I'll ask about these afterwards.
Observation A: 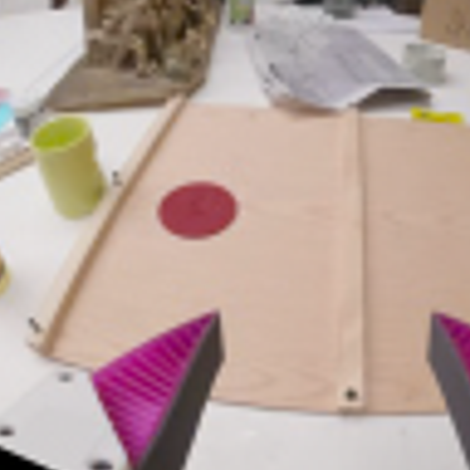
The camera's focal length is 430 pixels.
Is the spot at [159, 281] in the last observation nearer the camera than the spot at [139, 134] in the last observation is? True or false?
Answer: True.
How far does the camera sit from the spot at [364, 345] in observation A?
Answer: 351 millimeters.
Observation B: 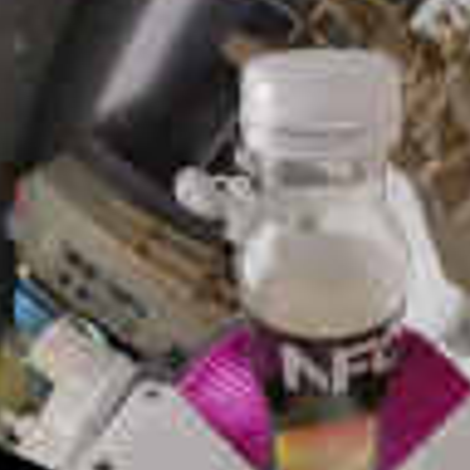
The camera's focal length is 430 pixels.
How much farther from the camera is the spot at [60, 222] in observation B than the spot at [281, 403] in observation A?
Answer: 2632 millimeters.
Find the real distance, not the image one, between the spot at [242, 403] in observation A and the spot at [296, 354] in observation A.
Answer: 64 millimeters.
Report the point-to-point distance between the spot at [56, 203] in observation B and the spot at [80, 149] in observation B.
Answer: 487 millimeters.
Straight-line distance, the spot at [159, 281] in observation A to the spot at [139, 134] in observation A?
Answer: 282 millimeters.
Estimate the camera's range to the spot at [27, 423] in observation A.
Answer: 86 millimeters.
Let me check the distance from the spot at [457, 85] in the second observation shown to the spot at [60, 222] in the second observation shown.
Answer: 2985 millimeters.
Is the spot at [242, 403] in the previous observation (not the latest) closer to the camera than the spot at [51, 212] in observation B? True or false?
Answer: True.
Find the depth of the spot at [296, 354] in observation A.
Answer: 352 millimeters.
